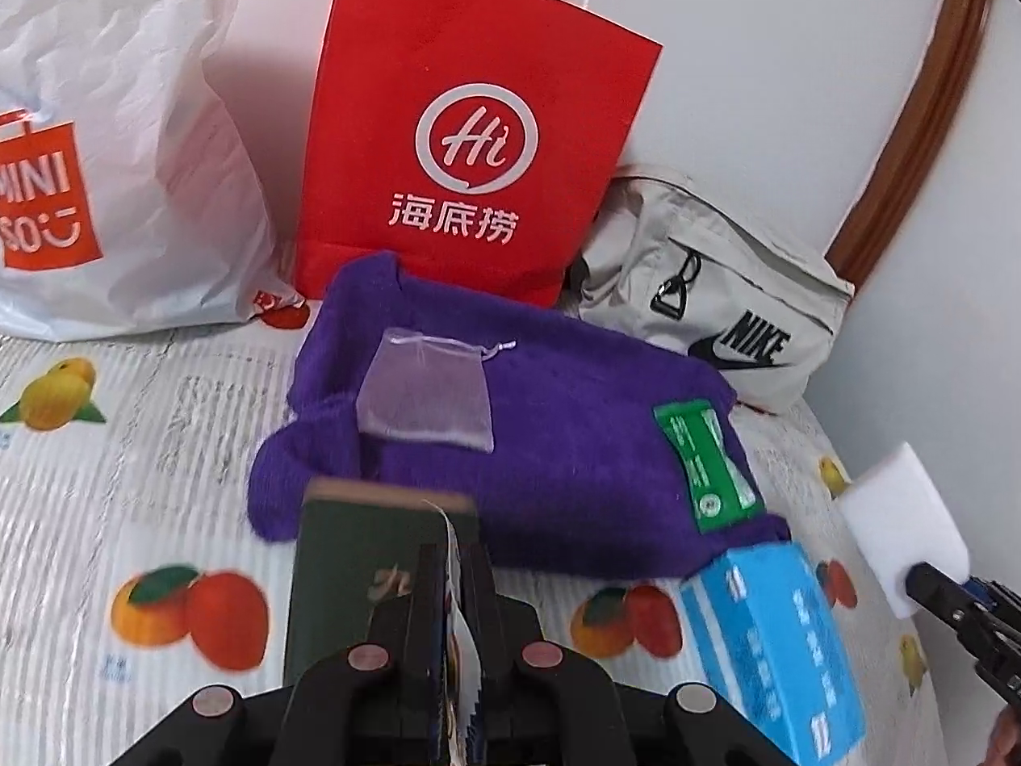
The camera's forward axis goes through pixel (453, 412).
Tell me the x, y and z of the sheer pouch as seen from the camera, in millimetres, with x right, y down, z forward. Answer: (-14, -26, 332)
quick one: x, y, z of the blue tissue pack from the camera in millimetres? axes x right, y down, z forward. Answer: (186, 124, 216)
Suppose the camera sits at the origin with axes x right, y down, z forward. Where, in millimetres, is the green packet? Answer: (208, 27, 360)
